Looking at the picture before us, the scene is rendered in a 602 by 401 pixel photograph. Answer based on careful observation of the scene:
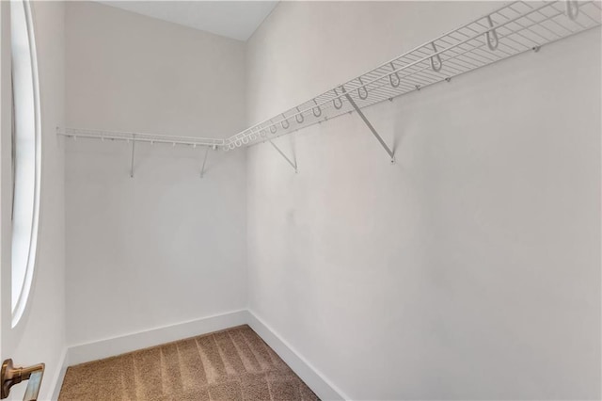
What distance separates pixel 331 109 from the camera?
1766mm

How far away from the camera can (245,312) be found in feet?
9.64

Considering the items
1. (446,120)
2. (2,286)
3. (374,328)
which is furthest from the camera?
(374,328)

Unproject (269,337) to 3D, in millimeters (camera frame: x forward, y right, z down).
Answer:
(2523, -265, 1150)

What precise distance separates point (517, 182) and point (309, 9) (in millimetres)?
1684

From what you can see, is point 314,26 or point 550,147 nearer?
point 550,147

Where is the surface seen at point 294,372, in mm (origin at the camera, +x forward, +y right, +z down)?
(2162, -44, 1236)

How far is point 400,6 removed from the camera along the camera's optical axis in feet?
4.36

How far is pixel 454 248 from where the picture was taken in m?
1.14

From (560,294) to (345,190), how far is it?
3.31 feet

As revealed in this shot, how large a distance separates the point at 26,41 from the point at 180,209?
1583 mm

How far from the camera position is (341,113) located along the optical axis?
170 centimetres

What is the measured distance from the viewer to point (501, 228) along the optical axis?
1.01 meters

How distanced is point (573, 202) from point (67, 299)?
2992 millimetres

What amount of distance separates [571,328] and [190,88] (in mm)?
2902

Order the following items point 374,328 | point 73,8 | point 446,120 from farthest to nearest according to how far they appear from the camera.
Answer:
point 73,8, point 374,328, point 446,120

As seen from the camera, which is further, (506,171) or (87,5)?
(87,5)

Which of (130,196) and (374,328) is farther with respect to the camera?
(130,196)

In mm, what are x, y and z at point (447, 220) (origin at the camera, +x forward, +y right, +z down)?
(1168, 569, 79)

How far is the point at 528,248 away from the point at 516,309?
0.20 metres

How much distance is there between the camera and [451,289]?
1161 millimetres

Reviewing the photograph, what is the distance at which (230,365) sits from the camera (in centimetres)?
225

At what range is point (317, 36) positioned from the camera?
1.89 metres
